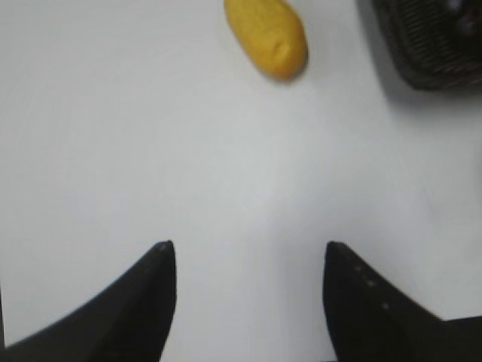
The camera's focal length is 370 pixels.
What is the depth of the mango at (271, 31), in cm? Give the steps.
Physical size ≈ 5.6 cm
Edges: (243, 49), (297, 15)
Apparent size = √((297 − 243)² + (49 − 15)²) = 64 px
Depth = focal length × physical size / apparent size = 370 × 5.6 / 64 = 32.4 cm
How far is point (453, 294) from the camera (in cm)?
32.9
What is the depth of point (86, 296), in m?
0.378
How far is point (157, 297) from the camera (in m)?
0.098
